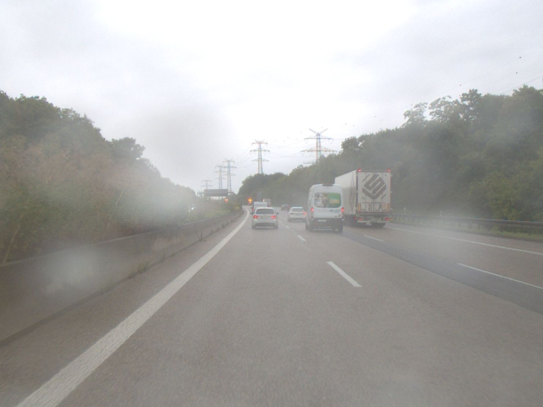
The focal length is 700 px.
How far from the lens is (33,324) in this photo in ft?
28.3

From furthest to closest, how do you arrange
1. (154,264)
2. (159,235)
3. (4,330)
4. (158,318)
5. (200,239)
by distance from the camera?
(200,239), (159,235), (154,264), (158,318), (4,330)

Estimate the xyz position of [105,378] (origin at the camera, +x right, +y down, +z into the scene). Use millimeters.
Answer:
(-1493, 1500, 6318)

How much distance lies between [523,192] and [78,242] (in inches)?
1428

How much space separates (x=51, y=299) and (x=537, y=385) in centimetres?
632

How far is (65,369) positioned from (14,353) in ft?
3.43

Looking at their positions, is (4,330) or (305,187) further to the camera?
(305,187)

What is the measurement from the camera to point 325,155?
49055 millimetres

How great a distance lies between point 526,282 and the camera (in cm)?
1449

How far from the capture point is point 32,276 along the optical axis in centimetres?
914

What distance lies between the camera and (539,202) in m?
41.3

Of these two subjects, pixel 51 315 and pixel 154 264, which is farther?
pixel 154 264

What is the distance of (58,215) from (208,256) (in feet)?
39.0

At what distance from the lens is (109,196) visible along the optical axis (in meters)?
15.4

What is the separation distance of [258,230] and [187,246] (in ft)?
64.9

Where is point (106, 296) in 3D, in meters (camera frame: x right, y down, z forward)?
(-2.79, 1.50, 11.89)

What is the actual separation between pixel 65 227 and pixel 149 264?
601cm

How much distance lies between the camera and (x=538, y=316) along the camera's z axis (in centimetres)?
991

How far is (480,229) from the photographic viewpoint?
4131 centimetres

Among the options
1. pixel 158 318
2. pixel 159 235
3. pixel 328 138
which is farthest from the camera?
pixel 328 138

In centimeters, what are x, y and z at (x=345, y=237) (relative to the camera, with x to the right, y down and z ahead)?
(517, 226, 4897)

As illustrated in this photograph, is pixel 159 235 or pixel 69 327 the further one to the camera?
pixel 159 235

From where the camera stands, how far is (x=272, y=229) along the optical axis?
45.0 meters
